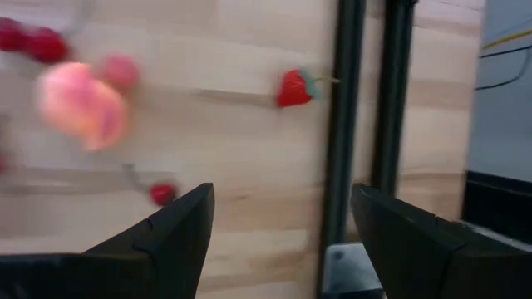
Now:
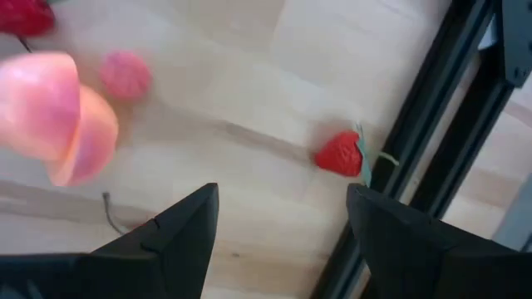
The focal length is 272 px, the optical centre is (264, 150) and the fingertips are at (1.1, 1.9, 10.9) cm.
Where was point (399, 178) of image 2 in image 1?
[348, 98]
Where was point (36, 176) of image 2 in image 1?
[75, 158]
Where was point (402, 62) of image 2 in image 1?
[321, 10]
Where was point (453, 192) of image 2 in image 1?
[402, 100]
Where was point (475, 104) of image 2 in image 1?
[390, 27]
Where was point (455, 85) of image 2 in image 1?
[362, 15]
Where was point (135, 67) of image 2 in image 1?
[128, 62]
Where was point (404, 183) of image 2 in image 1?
[354, 100]
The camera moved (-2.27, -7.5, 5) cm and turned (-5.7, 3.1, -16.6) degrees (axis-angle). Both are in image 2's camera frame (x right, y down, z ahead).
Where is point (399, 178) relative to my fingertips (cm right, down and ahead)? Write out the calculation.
In image 1: (348, 98)
Lens distortion: small
Without the rotation = (348, 98) rotated by (5.7, -3.1, 16.6) degrees = (349, 95)
Disparity in y = 95 - 178 = -83 px
Pixels from centre = 95 - 150 = -55 px
Depth = (focal length × move down - pixels from centre × move ahead) / disparity = (272 × (-7.5) - (-55) × 5) / (-83) = (-2040 - (-275)) / (-83) = -1765 / (-83) = 21.3 cm
Right of the camera = (x - centre x) × depth / focal length = (399 - 264) × 21.3 / 272 = 10.6 cm
Down from the camera = (y - centre y) × depth / focal length = (178 - 150) × 21.3 / 272 = 2.2 cm
From the fingertips = (right, down, depth) - fingertips = (10.6, 2.2, 21.3) - (1.1, 1.9, 10.9) = (9.5, 0.3, 10.4) cm
Would the fingertips close on that exact spot? no
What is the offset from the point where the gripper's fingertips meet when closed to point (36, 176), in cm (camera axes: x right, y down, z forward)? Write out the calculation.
In image 1: (75, 158)
Lens distortion: small
Without the rotation = (75, 158) rotated by (5.7, -3.1, 16.6) degrees = (60, 72)
Disparity in y = 72 - 176 = -104 px
Pixels from centre = 72 - 150 = -78 px
Depth = (focal length × move down - pixels from centre × move ahead) / disparity = (272 × (-7.5) - (-78) × 5) / (-104) = (-2040 - (-390)) / (-104) = -1650 / (-104) = 15.9 cm
Right of the camera ≈ -13.6 cm
Down from the camera ≈ 1.6 cm
From the fingertips = (right, down, depth) - fingertips = (-13.6, 1.6, 15.9) - (1.1, 1.9, 10.9) = (-14.7, -0.3, 5.0) cm
Would the fingertips close on that exact spot? no
